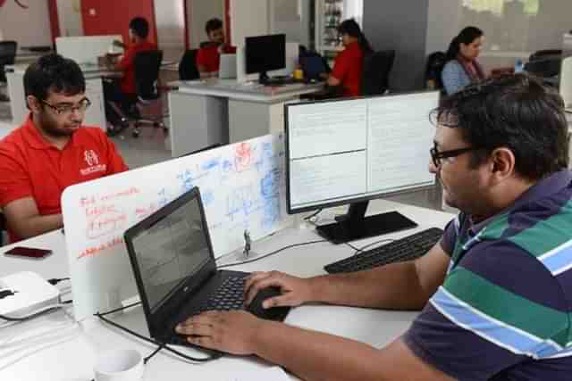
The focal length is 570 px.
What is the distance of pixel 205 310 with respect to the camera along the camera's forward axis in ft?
4.24

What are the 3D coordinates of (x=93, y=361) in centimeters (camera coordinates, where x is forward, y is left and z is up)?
(114, 38, -34)

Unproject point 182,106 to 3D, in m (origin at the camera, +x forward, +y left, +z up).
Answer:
(5.15, 0.93, 0.75)

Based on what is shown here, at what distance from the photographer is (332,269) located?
1.54 m

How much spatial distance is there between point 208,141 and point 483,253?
14.1 feet

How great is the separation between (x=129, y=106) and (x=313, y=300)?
5.26 m

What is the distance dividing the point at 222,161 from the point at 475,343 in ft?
2.97

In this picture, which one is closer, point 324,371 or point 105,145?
point 324,371

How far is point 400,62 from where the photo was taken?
533 centimetres

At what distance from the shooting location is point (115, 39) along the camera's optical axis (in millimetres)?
6875

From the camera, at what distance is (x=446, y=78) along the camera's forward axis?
15.1 feet

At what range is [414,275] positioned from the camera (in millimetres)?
1403

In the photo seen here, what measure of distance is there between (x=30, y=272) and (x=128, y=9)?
27.0 ft

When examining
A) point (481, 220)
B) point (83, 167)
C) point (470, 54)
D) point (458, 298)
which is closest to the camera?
point (458, 298)

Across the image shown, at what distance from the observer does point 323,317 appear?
131 centimetres

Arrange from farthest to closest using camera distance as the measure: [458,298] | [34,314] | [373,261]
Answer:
1. [373,261]
2. [34,314]
3. [458,298]

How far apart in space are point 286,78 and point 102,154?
3318 millimetres

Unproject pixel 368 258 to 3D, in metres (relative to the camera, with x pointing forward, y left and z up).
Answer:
(1.59, -0.23, -0.19)

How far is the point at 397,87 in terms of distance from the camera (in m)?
5.50

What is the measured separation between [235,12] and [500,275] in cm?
507

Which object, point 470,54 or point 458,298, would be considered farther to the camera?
point 470,54

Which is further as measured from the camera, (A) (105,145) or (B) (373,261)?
(A) (105,145)

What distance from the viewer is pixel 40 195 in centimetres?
202
